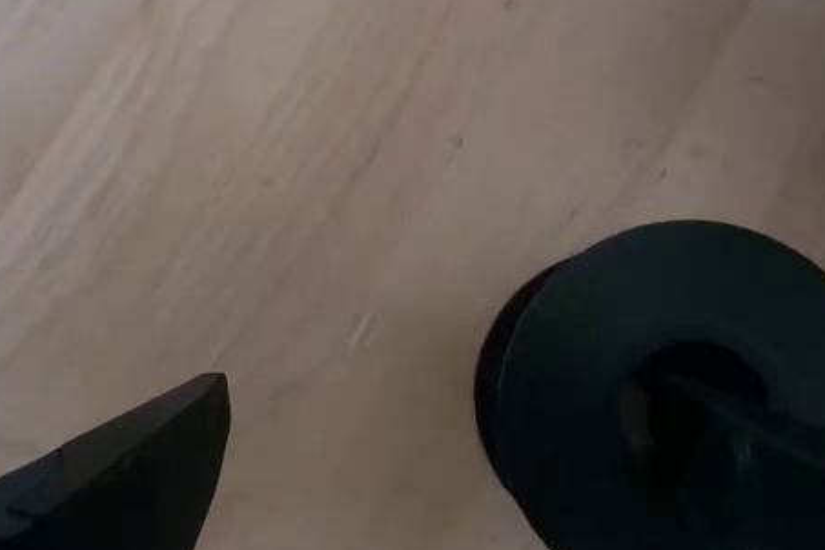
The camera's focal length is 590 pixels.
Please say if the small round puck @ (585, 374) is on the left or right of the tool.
Right
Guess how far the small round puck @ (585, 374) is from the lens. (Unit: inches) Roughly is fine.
4 inches
